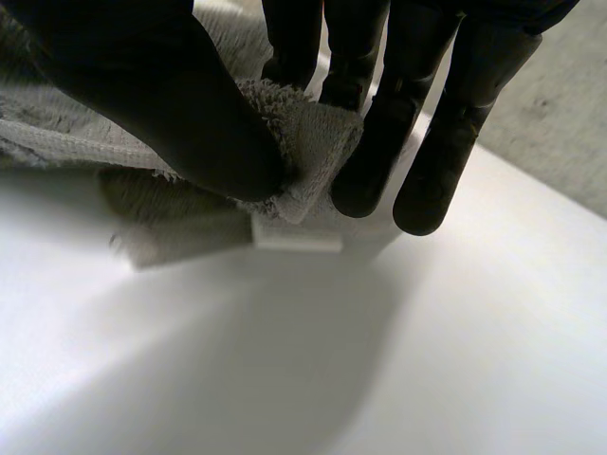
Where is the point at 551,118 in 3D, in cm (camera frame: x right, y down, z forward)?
(29.5, -12.4, 43.5)

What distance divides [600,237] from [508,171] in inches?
4.63

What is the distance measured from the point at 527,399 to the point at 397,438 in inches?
2.82

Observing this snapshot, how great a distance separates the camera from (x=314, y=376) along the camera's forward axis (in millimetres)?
128

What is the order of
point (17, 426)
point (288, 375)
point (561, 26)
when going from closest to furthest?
point (17, 426), point (288, 375), point (561, 26)

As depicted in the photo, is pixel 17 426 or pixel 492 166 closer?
pixel 17 426

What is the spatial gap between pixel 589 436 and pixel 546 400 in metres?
0.02

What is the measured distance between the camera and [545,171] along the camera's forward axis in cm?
45.2

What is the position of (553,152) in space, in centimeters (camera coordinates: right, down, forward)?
(30.3, -8.6, 44.3)

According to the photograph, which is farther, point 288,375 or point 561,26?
point 561,26

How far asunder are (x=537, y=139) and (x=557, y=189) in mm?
65

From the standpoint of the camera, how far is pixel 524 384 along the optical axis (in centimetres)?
16.0

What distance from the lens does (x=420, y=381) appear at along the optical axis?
14.2 centimetres

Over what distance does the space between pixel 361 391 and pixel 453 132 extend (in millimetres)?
93

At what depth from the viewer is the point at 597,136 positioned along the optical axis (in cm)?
41.5

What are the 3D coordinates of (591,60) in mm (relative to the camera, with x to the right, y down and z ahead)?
(314, -177, 399)

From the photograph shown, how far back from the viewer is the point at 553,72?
421 mm

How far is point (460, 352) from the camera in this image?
0.526 feet

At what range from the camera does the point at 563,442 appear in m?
0.15

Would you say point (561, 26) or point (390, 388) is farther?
point (561, 26)

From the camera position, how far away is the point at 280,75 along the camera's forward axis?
0.15 meters

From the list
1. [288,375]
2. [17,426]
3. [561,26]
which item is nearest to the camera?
[17,426]
